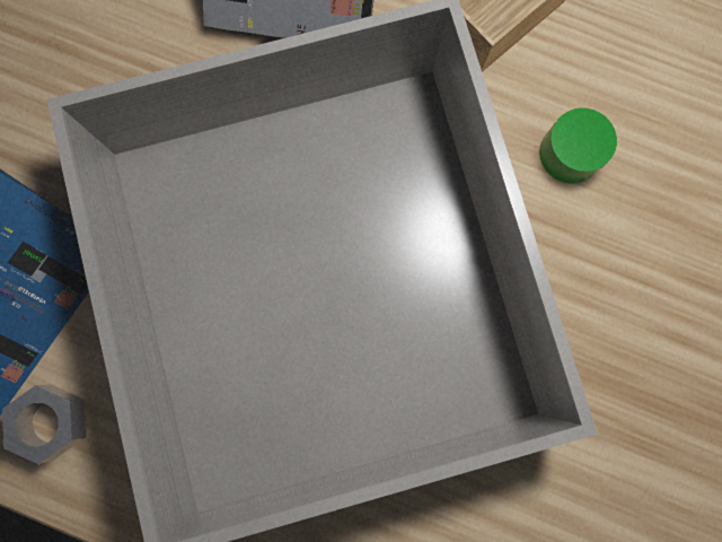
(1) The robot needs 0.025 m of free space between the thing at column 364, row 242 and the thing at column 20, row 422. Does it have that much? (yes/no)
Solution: yes
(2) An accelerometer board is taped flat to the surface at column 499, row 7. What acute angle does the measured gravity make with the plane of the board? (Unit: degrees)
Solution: 90
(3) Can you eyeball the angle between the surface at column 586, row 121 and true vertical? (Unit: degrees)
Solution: 90
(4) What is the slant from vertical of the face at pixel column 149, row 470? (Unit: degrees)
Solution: 0
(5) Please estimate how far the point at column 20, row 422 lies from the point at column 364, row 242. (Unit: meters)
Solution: 0.227
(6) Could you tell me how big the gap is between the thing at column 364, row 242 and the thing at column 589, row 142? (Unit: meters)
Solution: 0.044
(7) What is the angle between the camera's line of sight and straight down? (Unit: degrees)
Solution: 8
